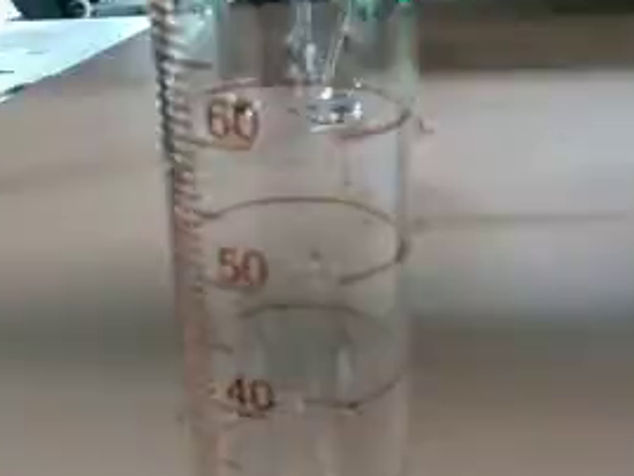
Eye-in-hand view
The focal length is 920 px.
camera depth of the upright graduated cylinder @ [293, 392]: 11.7 cm
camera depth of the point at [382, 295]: 11.4 cm
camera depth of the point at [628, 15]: 130.3 cm
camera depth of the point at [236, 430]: 12.0 cm
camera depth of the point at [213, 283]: 11.3 cm
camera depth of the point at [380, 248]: 11.2 cm
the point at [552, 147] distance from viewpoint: 62.7 cm
